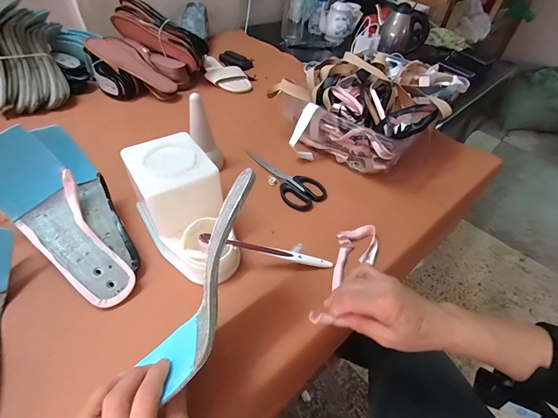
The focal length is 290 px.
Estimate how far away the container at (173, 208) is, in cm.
39.2
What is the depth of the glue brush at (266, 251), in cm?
39.6
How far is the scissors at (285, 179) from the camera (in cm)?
54.7
